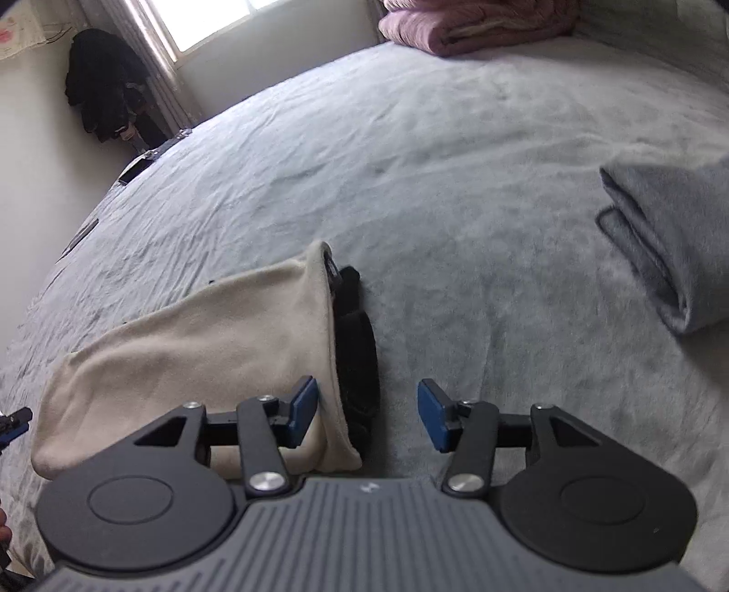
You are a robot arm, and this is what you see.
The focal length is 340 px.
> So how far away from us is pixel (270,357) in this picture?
In camera coordinates, pixel (270,357) has a depth of 8.2 inches.
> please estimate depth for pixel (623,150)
Pixel (623,150) appears at a camera distance of 10.1 inches.
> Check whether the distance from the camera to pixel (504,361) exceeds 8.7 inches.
No.
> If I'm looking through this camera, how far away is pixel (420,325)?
The z-distance from the camera to pixel (420,325) is 8.3 inches.
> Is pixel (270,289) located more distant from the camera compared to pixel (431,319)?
Yes.
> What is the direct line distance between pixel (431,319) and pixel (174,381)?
The straight-line distance between pixel (431,319) and pixel (174,381) is 7.8 inches.
